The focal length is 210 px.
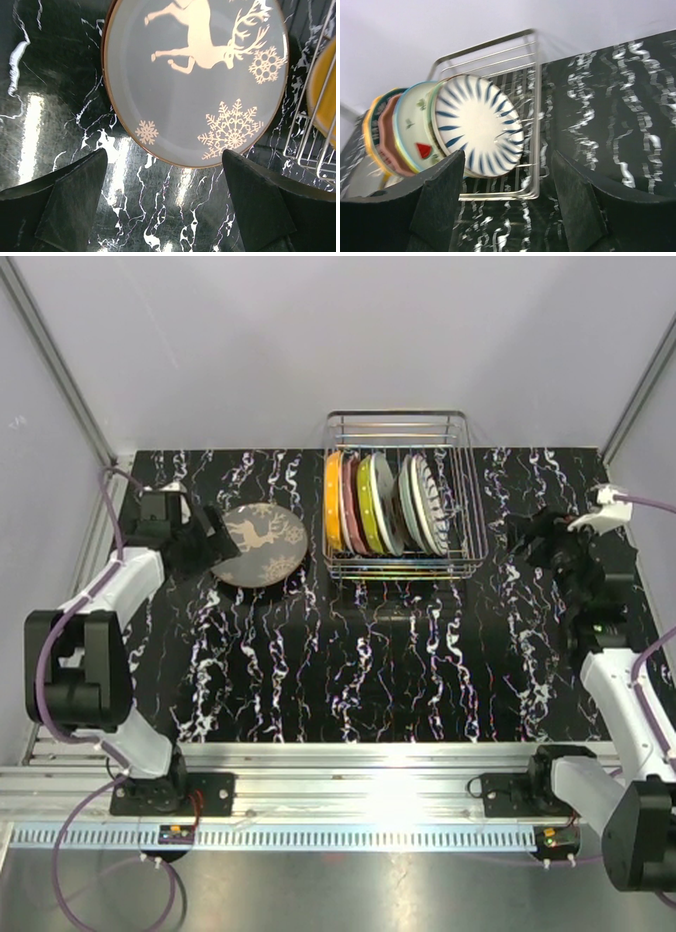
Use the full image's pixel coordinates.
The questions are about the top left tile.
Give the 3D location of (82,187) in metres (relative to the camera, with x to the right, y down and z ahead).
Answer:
(-0.044, 0.030, 0.103)

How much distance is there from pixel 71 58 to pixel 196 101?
0.431ft

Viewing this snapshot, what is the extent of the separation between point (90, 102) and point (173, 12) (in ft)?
0.390

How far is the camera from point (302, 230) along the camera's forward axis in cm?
6.4

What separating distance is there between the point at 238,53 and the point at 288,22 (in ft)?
0.367

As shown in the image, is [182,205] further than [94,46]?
Yes

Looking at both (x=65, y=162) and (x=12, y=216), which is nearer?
(x=12, y=216)

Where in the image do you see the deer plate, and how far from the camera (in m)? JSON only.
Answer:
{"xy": [197, 78], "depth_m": 0.221}

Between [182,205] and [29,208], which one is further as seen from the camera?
[182,205]

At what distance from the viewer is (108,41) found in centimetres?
16.6

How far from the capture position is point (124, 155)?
228mm

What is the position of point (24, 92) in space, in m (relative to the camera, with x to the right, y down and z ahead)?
(-0.129, -0.031, 0.180)

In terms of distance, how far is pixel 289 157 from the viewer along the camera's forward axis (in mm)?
329

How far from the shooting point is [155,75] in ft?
0.654

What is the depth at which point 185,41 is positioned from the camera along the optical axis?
206 mm

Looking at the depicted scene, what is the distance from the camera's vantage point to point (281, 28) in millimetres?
232

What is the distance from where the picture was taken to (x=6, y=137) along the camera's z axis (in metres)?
0.182

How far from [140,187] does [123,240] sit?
0.236 feet
